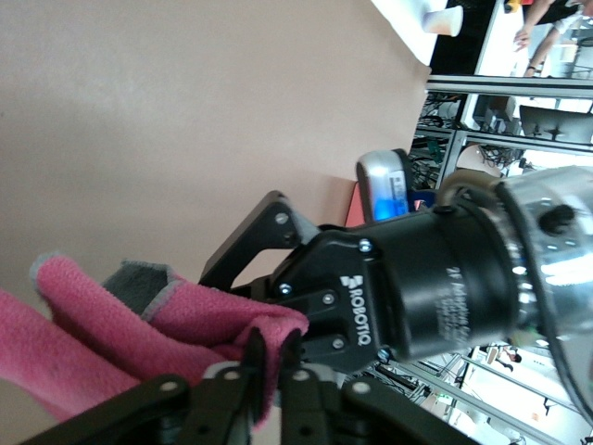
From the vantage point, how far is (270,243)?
190 millimetres

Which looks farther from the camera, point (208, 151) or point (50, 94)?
point (208, 151)

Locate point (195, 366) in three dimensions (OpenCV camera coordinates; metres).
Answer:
(-0.042, 0.057, 0.147)

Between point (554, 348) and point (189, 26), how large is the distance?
0.525 meters

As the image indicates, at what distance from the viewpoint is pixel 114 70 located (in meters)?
0.420

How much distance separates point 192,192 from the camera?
0.551m

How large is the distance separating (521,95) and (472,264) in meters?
1.089

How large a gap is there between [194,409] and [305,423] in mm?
30

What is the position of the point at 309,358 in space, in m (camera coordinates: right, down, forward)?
(0.005, 0.068, 0.186)

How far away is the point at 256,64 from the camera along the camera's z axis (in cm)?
58.5

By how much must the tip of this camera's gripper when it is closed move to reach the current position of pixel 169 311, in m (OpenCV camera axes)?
(-0.049, -0.024, -0.003)

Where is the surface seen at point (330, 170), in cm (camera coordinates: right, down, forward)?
(7.2, -13.1, 83.5)

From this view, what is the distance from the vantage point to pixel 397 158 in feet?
0.838

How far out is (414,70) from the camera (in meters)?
1.055

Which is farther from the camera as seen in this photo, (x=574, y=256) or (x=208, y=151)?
(x=208, y=151)

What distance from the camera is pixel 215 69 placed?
0.527 m

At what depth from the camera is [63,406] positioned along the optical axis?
12.6cm

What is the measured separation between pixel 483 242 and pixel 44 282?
0.673ft

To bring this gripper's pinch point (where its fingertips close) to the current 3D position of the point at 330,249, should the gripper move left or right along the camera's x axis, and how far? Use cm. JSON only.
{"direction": "right", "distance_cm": 2.6}

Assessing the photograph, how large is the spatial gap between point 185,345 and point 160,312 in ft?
0.066

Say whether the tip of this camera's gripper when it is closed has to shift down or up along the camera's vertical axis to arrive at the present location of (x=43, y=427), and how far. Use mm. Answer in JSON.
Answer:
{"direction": "down", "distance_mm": 197}

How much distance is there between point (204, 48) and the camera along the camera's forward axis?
1.656 feet

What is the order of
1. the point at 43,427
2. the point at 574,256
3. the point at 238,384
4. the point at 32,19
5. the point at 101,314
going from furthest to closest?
the point at 43,427 → the point at 32,19 → the point at 574,256 → the point at 101,314 → the point at 238,384

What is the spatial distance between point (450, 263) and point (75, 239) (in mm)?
432

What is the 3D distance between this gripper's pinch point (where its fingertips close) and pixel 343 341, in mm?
40

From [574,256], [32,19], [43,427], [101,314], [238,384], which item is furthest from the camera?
[43,427]

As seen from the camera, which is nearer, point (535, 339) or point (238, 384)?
point (238, 384)
